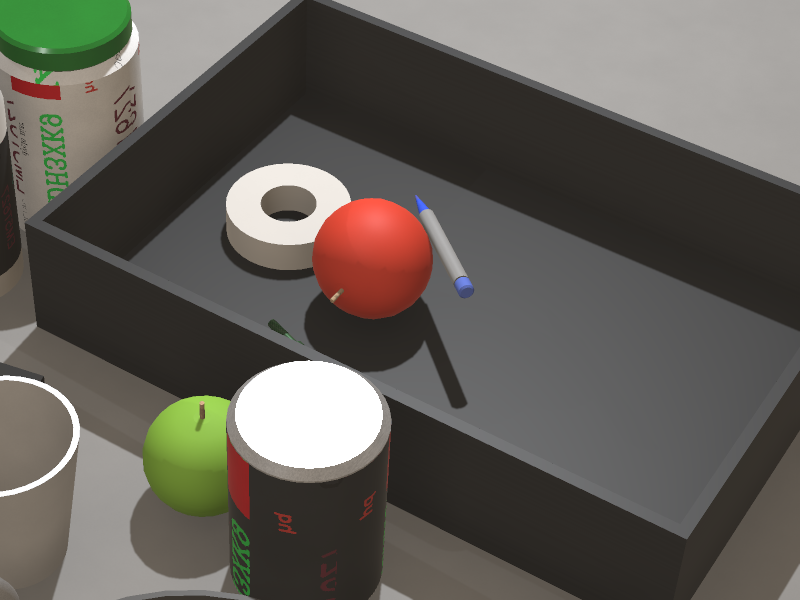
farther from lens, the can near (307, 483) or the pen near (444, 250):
the pen
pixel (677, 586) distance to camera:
89.0 cm
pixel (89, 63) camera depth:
101.5 cm
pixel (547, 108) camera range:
110.6 cm
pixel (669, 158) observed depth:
107.9 cm
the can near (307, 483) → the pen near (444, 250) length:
22.3 cm
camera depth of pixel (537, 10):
129.0 cm
